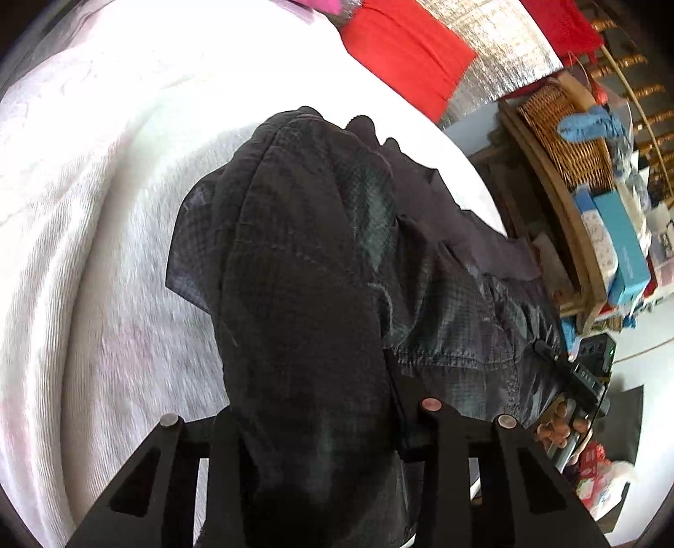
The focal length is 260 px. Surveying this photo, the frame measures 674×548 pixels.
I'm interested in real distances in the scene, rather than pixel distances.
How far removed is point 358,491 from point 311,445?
0.026 meters

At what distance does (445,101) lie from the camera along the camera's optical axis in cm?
57.5

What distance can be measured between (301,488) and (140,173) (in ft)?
0.742

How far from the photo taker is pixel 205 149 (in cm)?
18.6

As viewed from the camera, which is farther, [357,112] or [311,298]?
[357,112]

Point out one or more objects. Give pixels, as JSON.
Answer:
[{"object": "large dark checked garment", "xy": [303, 261]}, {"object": "white bed", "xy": [93, 211]}, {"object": "shelf", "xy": [549, 184]}]

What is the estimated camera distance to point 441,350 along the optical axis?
18.1 centimetres

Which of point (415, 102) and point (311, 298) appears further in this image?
point (415, 102)

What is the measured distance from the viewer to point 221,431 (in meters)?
0.071

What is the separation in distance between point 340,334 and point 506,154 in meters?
1.275

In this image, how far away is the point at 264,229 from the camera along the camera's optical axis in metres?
0.100

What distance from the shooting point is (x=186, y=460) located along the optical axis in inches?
2.38

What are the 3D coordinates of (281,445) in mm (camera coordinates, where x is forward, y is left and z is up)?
(72, 18, -51)

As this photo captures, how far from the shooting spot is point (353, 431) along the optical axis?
80mm

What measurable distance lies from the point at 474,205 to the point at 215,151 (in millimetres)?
565

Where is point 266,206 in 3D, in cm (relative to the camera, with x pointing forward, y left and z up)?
(10.3, 3.0, 3.5)

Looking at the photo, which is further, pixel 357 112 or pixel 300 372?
pixel 357 112

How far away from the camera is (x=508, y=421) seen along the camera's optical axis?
0.065 meters
